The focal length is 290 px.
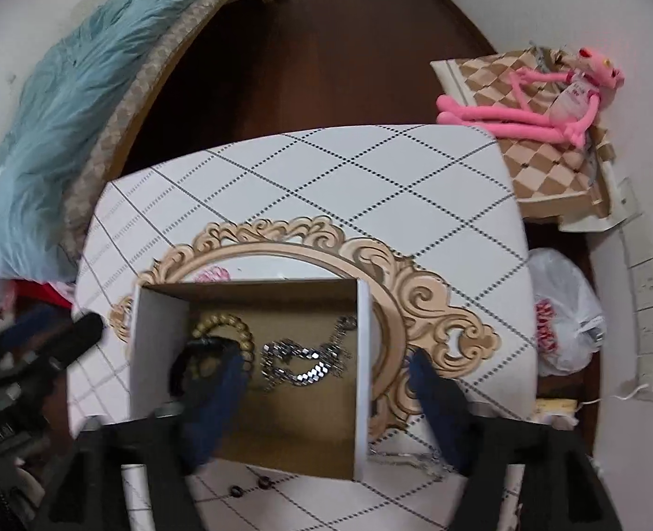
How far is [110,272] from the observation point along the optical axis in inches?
11.96

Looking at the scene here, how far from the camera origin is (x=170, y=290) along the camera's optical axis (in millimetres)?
209

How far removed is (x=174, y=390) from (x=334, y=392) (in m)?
0.14

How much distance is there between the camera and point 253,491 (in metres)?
0.20

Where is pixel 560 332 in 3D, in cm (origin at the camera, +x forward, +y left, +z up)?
(38.7, -42.6, -11.7)

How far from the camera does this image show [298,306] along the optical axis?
23.0cm

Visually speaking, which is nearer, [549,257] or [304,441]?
[304,441]

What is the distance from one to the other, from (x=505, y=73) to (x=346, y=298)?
2.347 ft

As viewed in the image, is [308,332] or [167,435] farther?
[308,332]

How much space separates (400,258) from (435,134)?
0.14 metres

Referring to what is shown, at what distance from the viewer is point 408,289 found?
223 millimetres

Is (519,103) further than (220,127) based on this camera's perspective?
No

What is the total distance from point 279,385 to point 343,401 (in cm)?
5.3

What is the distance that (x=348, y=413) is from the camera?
8.00 inches

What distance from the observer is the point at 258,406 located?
8.59 inches

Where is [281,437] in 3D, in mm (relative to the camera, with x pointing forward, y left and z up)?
(207, 37, -142)

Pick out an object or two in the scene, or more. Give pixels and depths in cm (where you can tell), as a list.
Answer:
- open cardboard box [290,432]: 20.7 cm
- white plastic bag [566,315]: 40.3 cm
- gold-framed oval mirror [425,301]
- gold bead bracelet [230,321]
- black ring-shaped bangle [187,361]
- silver chain [411,460]

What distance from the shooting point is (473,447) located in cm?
6.2
